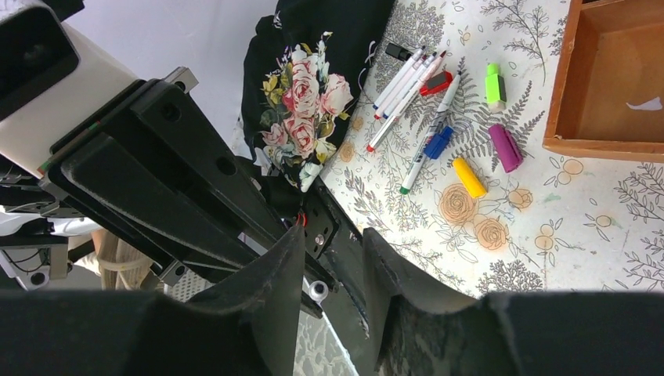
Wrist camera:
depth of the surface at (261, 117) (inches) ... 22
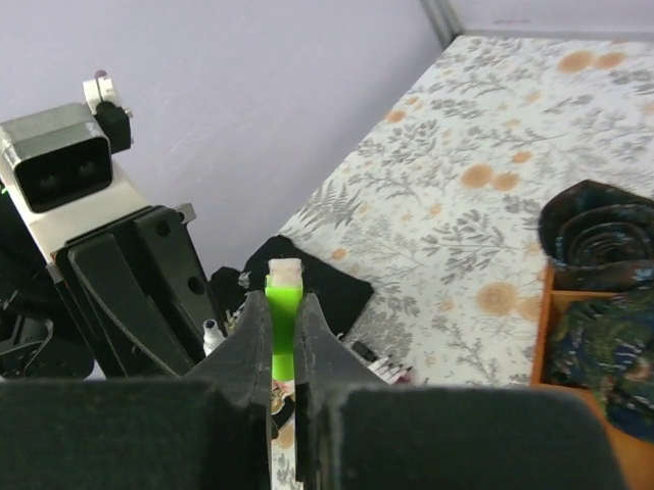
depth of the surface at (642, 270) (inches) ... 14
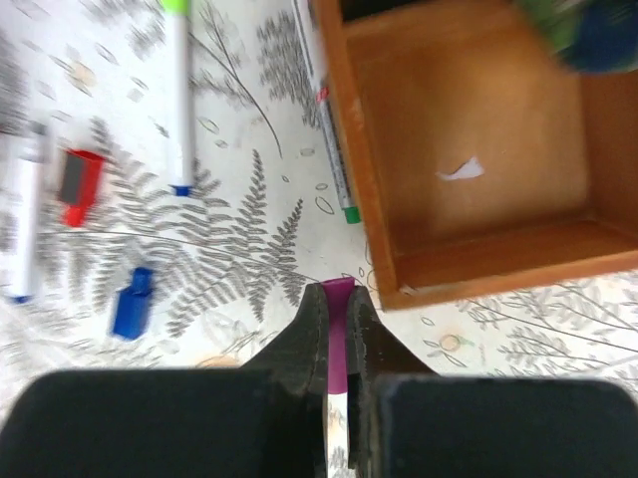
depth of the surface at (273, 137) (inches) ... 7
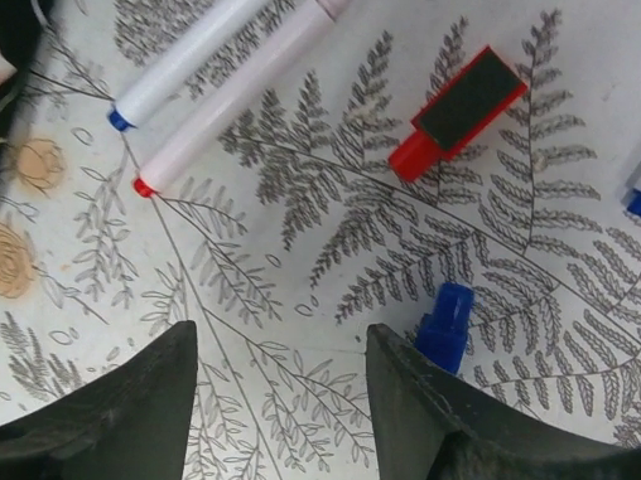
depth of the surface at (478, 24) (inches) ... 5
